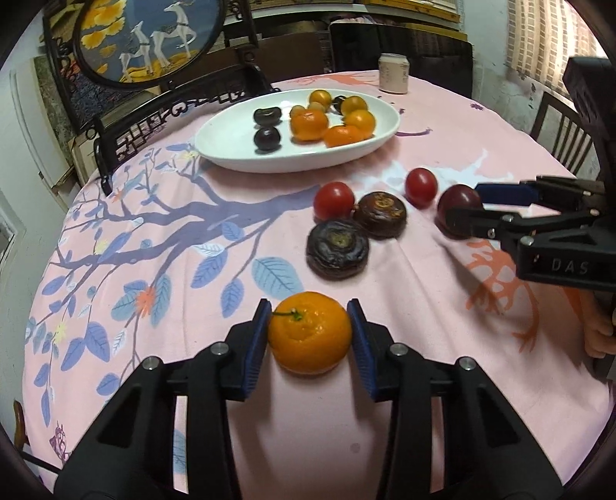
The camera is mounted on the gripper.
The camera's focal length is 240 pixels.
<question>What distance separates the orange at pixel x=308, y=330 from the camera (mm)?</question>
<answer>95 mm</answer>
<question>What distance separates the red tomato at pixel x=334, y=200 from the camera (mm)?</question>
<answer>167 mm</answer>
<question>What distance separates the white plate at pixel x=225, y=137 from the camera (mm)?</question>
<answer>285 mm</answer>
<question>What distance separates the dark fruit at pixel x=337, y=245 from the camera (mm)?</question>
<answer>146 mm</answer>
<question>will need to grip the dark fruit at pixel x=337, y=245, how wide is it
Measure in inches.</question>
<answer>1.5 in</answer>
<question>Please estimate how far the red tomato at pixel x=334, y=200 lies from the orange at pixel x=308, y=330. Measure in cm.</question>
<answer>10.1 cm</answer>
